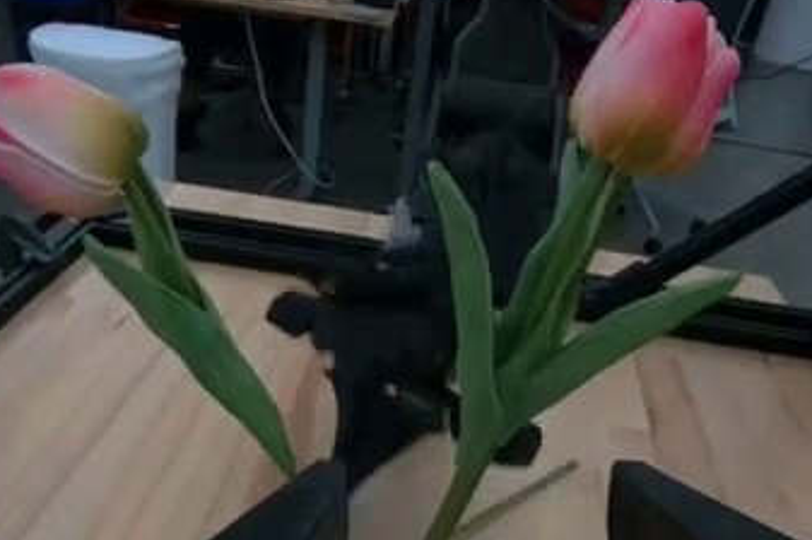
[request] If a wipe transition reveals the image starting from the left edge, is the gripper revealed before or after the broad leaf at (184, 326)?
[reply] After
[request] If the gripper needs to reach the broad leaf, does it go right or left from the camera's viewpoint?
[reply] Left
